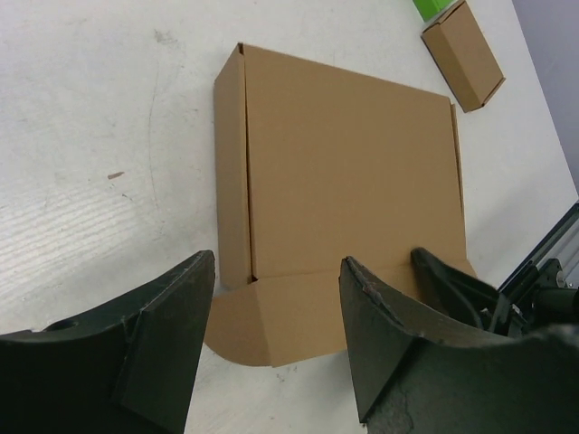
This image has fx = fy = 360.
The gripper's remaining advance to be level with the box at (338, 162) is 151 millimetres.
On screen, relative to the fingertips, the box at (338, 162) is higher.
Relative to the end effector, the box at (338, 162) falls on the right.
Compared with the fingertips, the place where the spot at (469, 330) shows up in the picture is lower.
